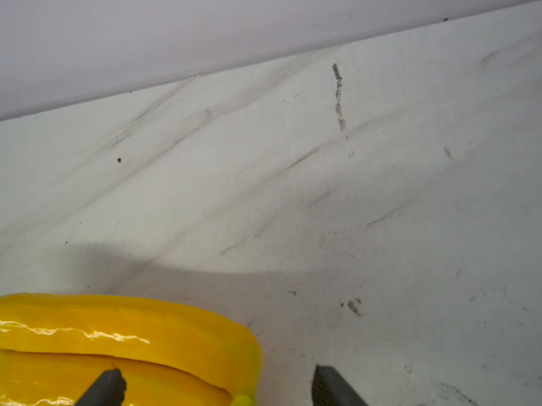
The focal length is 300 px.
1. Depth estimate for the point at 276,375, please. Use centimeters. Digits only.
17.9
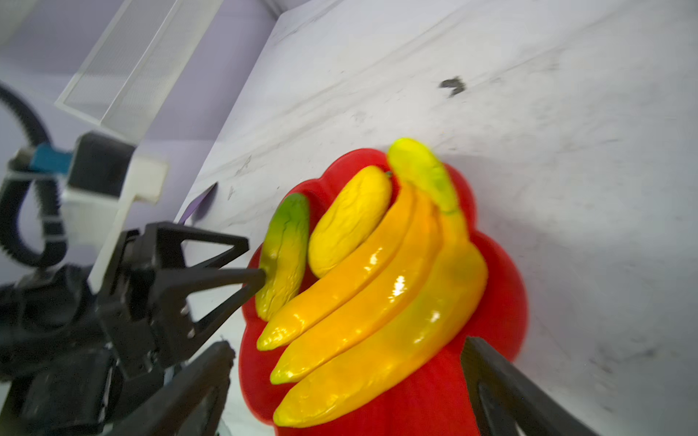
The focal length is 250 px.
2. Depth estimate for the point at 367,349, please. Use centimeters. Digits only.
18.5
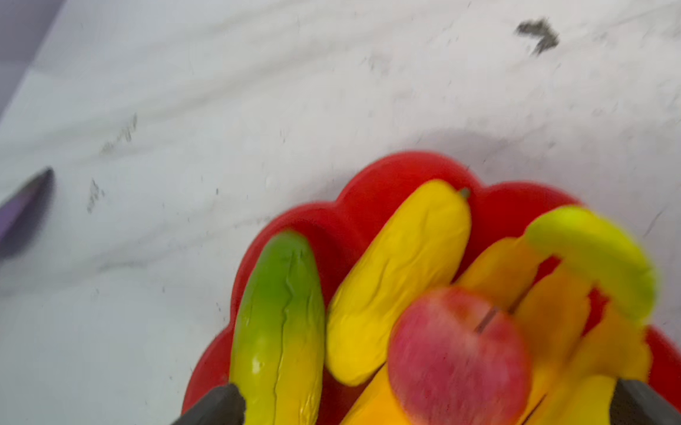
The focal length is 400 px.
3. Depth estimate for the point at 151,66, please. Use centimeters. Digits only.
42.6
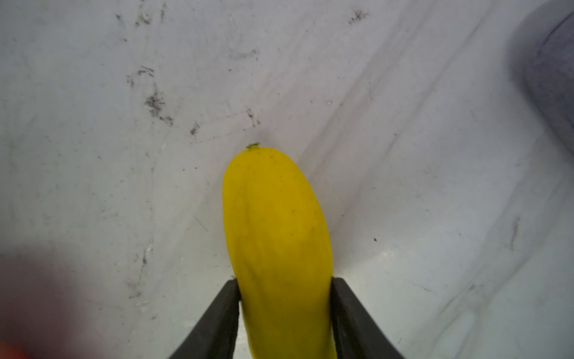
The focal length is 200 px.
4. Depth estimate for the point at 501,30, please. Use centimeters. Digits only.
12.9
